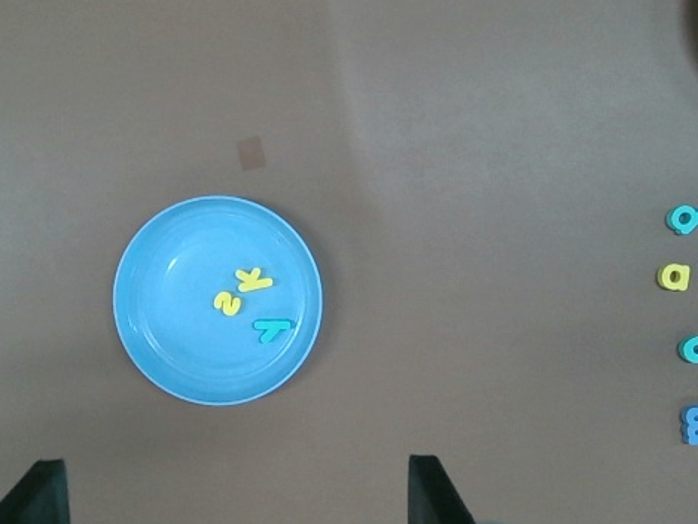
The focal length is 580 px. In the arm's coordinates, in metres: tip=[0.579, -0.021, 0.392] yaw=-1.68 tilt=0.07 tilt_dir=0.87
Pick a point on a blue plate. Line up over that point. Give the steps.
Blue plate: at (207, 356)
Going straight down, the gripper lands at: (290, 294)
Error right in the image ≈ -0.082 m
Error up in the image ≈ -0.060 m
Image right, in the arm's axes = (cos(yaw), sin(yaw)) = (cos(-1.68), sin(-1.68)) = (-0.109, -0.994)
Image up, in the arm's axes = (-sin(yaw), cos(yaw)) = (0.994, -0.109)
Move = error right × image right + error up × image up = -0.082 × (-0.109, -0.994) + (-0.060) × (0.994, -0.109) = (-0.051, 0.088) m
Goal = tip + move = (0.579, -0.021) + (-0.051, 0.088) = (0.528, 0.067) m
Distance to move = √((-0.051)² + 0.088²) = 0.102 m
Lined up before the move (within 0.02 m)? 0.102 ≥ 0.02, so no
